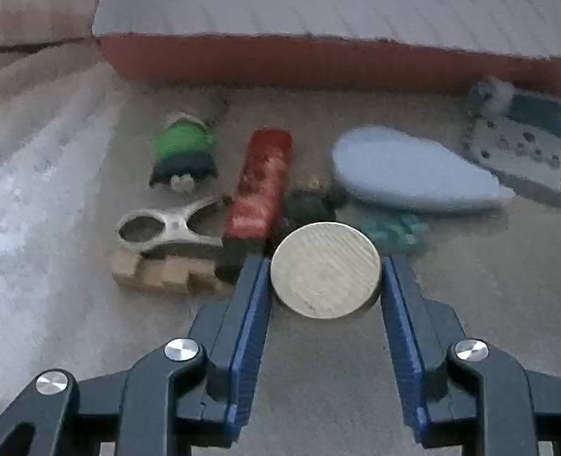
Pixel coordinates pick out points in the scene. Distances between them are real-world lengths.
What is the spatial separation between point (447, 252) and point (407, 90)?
0.310 feet

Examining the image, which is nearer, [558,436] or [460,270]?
[558,436]

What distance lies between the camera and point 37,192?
200 millimetres

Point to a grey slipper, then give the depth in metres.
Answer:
[527, 139], 0.209 metres

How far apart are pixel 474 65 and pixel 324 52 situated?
77mm

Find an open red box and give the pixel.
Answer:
(349,62)

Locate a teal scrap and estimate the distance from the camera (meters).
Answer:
(394, 230), 0.176 meters

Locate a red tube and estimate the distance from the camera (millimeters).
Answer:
[261, 184], 179 millimeters

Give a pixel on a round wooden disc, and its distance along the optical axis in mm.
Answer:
(326, 272), 119 mm

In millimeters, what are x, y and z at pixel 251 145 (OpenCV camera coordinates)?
(-13, -37, 199)

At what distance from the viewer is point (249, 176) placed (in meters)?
0.18

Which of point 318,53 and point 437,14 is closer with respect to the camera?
point 318,53

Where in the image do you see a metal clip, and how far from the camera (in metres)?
[162,226], 0.181 metres

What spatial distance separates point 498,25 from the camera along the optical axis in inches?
9.28

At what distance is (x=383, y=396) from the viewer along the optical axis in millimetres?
150

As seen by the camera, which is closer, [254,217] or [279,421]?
[279,421]

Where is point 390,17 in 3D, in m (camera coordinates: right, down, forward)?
(0.064, -0.123, 0.233)

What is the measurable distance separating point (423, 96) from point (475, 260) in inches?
3.91

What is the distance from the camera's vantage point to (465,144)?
209mm

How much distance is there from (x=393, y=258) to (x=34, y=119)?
21.8 centimetres

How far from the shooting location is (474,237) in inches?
7.17

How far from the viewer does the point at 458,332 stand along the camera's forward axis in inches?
3.40

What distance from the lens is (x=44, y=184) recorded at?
20.3cm
